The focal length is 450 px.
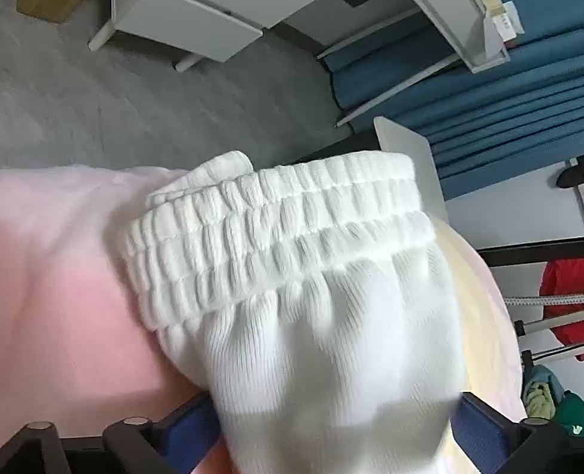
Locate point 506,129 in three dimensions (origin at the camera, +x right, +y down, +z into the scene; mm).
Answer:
(861, -465, 1649)

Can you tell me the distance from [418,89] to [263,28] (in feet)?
3.096

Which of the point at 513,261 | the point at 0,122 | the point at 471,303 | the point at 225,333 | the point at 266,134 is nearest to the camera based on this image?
the point at 225,333

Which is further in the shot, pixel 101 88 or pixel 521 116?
pixel 521 116

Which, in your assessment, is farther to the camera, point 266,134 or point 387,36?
point 387,36

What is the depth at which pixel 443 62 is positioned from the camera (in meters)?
1.664

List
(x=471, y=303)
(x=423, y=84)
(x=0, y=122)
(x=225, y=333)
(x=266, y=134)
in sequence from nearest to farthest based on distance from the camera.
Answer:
(x=225, y=333) → (x=471, y=303) → (x=0, y=122) → (x=266, y=134) → (x=423, y=84)

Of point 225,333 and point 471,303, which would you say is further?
point 471,303

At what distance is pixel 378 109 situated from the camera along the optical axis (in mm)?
1929

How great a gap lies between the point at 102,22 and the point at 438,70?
1.355 m

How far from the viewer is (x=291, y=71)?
1790 mm

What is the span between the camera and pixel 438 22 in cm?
123.9

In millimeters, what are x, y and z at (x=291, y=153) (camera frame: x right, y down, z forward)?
(-4, -304, 1603)

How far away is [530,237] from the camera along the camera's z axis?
167.0cm

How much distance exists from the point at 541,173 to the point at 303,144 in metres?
0.996

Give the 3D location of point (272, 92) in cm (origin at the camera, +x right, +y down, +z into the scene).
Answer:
(-8.2, -54.4, 161.9)

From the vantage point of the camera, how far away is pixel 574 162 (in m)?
1.578

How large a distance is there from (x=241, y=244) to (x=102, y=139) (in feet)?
3.188

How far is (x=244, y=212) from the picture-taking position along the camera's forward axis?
0.466 feet

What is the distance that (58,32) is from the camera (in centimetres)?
93.5

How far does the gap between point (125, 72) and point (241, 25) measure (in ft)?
1.076

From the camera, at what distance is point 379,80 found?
1913mm

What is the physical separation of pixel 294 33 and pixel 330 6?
203mm
